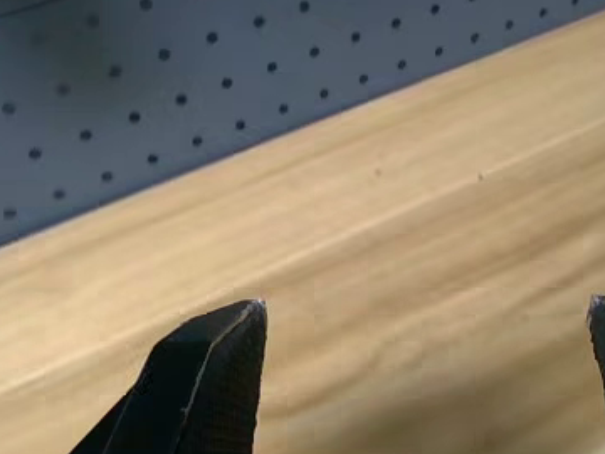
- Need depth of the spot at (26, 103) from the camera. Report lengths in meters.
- 0.335 meters
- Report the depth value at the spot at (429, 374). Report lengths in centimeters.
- 22.6 centimeters
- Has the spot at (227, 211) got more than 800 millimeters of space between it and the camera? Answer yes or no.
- no
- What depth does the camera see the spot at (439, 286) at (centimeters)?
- 25.8 centimeters
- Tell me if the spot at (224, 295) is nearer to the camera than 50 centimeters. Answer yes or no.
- yes
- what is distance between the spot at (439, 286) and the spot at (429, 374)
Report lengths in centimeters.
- 4.3 centimeters
